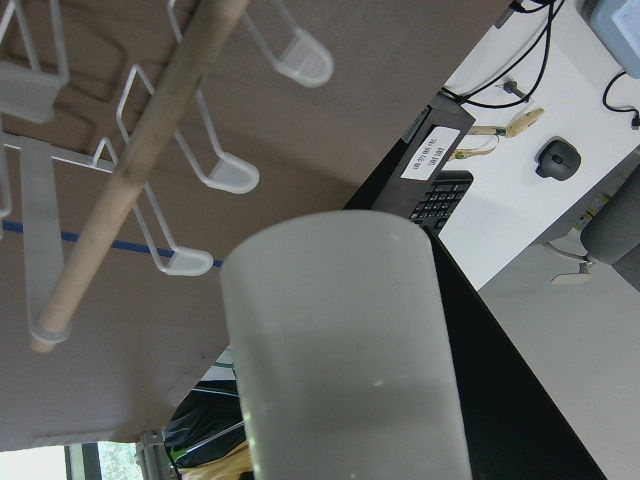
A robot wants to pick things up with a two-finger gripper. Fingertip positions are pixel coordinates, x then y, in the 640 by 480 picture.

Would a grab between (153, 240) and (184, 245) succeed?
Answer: No

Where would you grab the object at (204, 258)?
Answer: [[128, 235], [205, 249]]

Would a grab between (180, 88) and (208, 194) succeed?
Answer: No

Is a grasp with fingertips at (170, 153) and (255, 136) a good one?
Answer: Yes

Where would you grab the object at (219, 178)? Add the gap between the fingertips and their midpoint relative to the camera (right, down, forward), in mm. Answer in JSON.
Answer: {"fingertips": [[166, 162], [256, 125]], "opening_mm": 51, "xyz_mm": [-59, -51, 248]}

